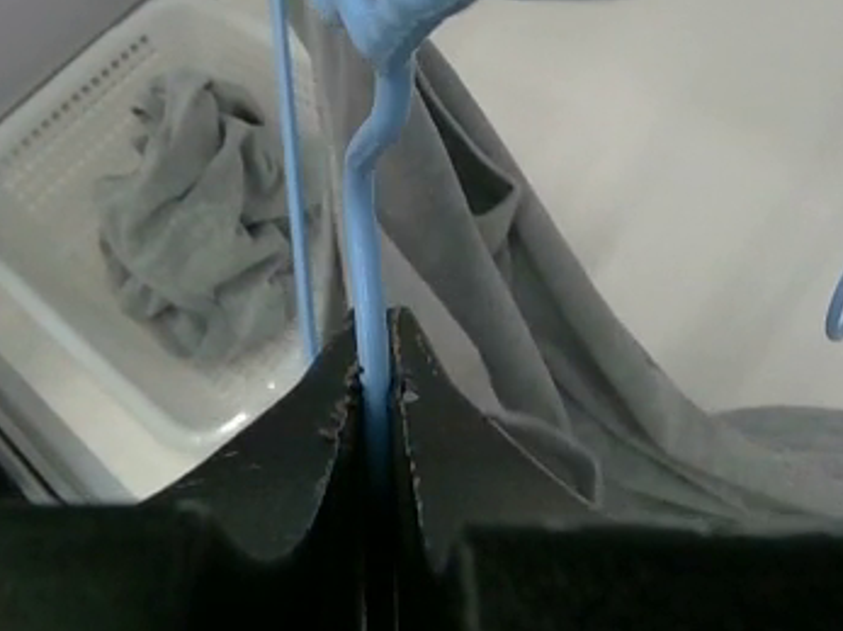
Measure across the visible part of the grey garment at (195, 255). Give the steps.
True size ≈ 20.4 cm
Edge pixels: (178, 71), (206, 363)
Size in the image = √((206 - 178)² + (363 - 71)²) = 293 px
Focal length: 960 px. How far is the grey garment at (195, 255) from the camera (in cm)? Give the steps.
Depth = focal length · true size / size in the image = 960 · 20.4 / 293 = 66.8 cm
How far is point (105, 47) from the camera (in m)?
0.753
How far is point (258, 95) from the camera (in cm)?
76.1
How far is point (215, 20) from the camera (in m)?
0.748
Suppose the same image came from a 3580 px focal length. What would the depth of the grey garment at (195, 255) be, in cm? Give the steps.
Depth = focal length · true size / size in the image = 3580 · 20.4 / 293 = 249.3 cm
